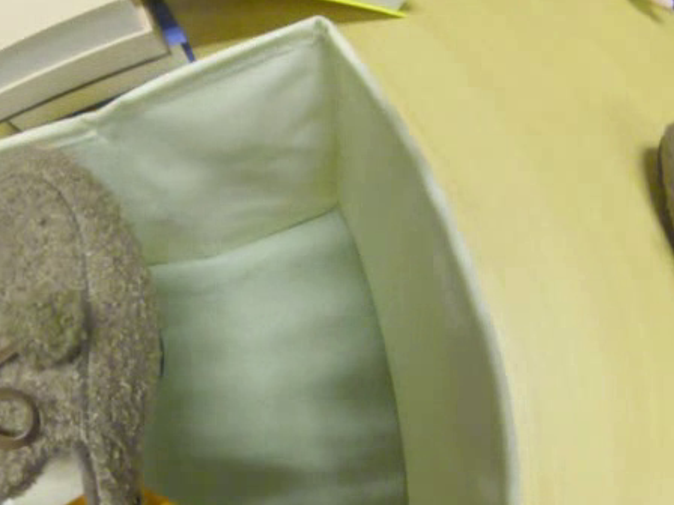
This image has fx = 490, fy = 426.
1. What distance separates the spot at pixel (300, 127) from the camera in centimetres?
~21 centimeters
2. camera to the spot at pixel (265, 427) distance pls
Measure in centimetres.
~26 centimeters
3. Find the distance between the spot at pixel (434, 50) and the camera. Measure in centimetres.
~39 centimeters
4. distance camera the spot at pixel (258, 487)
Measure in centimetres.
~25 centimeters
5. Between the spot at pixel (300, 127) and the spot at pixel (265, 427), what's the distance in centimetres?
~19 centimeters
